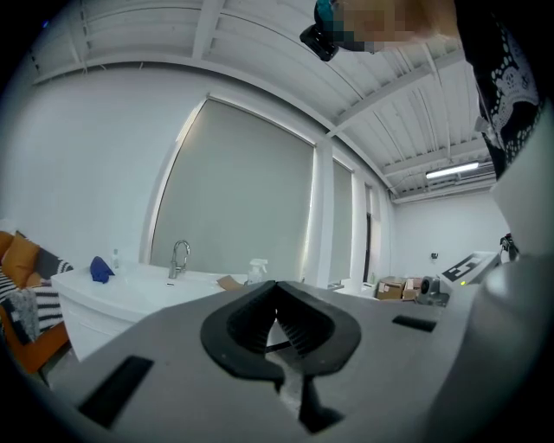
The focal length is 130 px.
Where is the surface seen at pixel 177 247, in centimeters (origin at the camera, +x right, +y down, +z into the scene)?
(-59.5, 18.4, 67.8)

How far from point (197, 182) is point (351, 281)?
2549 millimetres

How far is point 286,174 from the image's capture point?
147.0 cm

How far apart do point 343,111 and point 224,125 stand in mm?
1608

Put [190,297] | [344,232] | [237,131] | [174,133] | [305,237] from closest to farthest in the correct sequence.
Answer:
[190,297], [174,133], [237,131], [305,237], [344,232]

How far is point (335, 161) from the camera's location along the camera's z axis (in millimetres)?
1982

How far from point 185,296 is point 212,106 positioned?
5.722 ft

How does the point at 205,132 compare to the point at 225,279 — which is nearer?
the point at 225,279

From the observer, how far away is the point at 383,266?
225.3cm

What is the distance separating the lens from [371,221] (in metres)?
2.488

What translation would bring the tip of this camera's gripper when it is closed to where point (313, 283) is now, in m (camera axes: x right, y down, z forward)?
(0.442, 0.689, 1.236)

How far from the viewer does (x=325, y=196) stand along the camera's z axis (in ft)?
4.990

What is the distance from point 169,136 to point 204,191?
0.558 metres

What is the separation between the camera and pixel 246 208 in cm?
119.6

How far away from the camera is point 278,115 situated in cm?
136.2

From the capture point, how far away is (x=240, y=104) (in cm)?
120.6

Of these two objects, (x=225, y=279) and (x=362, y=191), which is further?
(x=362, y=191)

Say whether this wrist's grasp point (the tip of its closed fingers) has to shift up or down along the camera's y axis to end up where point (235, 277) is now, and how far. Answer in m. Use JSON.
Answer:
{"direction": "down", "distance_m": 0.378}

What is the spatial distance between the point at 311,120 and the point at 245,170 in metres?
1.276

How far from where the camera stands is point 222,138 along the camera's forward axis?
113.1 centimetres

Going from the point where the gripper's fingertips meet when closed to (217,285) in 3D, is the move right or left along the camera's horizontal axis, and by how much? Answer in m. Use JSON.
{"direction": "left", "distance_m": 0.376}

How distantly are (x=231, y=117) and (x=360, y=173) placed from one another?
2363 mm

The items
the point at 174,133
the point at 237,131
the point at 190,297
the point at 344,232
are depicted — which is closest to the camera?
the point at 190,297

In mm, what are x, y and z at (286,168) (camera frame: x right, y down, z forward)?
(153, -593, 1479)

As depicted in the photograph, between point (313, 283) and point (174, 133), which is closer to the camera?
point (174, 133)

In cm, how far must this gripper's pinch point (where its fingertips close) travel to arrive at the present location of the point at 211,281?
87.0

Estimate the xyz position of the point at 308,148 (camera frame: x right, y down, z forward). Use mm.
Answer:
(500, -1011, 1714)
